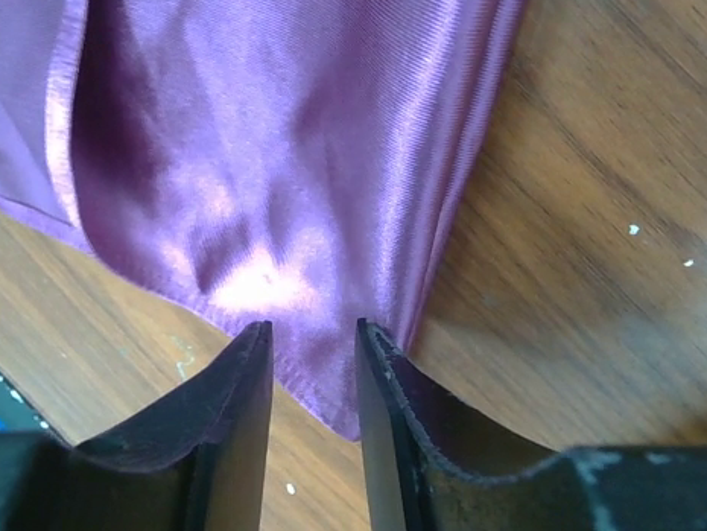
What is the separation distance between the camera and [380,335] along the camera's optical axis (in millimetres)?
131

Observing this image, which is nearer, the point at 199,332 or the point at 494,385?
the point at 494,385

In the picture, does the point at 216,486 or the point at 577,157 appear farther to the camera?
the point at 577,157

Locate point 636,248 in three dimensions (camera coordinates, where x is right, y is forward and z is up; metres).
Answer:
(0.056, 0.123, 0.003)

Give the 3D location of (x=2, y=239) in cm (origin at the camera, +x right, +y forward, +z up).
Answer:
(-15.5, 25.4, 1.1)

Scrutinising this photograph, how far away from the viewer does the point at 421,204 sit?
0.445 feet

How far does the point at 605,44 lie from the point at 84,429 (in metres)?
0.32

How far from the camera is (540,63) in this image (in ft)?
0.37

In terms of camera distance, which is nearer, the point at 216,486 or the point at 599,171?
the point at 216,486

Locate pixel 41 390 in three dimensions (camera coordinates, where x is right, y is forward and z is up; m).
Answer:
(-0.175, 0.325, -0.070)

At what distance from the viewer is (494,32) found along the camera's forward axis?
0.364 ft

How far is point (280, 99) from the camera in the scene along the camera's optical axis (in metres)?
0.14

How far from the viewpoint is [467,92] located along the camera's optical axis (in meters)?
0.12

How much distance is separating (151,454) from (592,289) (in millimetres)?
100

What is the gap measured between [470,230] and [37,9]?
13.2 centimetres

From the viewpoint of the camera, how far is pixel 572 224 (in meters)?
0.13

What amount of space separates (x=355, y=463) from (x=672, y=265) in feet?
0.43

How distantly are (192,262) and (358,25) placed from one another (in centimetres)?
9.1

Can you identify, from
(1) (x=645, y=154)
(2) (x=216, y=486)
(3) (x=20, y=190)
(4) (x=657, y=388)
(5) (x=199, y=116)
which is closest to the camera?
(2) (x=216, y=486)

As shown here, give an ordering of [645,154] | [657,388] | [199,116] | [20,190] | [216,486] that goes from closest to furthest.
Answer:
[216,486] < [645,154] < [657,388] < [199,116] < [20,190]

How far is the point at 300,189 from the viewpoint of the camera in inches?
6.00

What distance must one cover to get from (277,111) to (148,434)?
9.0 cm

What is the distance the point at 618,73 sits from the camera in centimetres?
10.7
